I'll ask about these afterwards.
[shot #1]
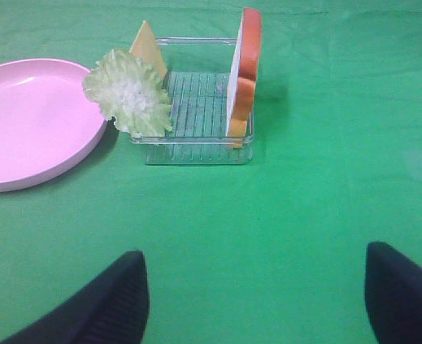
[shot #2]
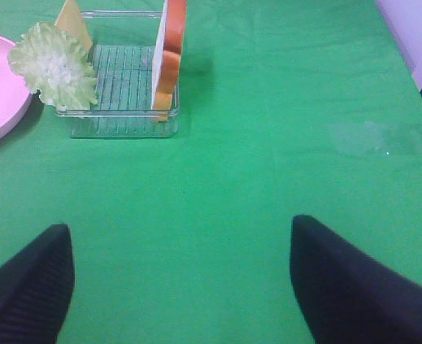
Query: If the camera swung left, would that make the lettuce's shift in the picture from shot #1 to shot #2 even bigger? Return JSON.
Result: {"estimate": "no"}
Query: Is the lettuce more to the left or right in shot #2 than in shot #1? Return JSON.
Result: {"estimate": "left"}
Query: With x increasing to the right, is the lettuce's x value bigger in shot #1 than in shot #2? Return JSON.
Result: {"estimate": "yes"}
